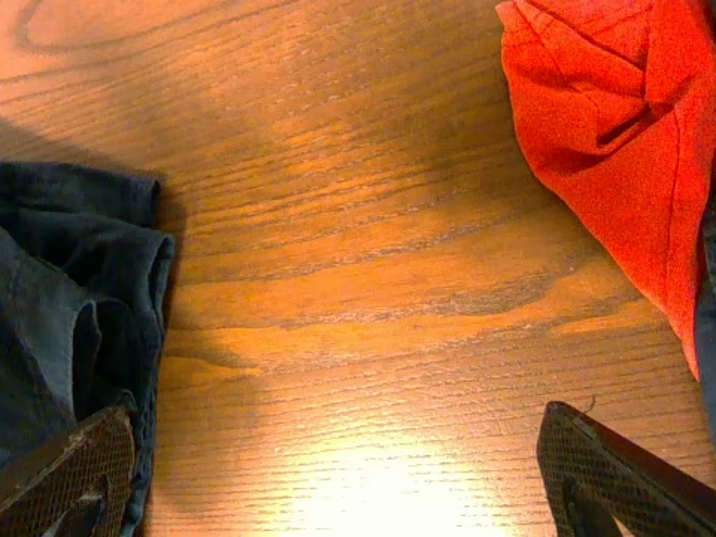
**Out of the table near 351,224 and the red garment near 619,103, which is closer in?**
red garment

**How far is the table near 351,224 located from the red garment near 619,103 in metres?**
0.125

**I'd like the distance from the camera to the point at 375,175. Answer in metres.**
0.240

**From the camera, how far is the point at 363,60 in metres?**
0.247

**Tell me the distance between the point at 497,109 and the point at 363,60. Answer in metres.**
0.073

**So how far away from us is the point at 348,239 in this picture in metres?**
0.241

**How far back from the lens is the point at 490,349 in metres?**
0.219

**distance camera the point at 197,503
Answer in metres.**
0.250

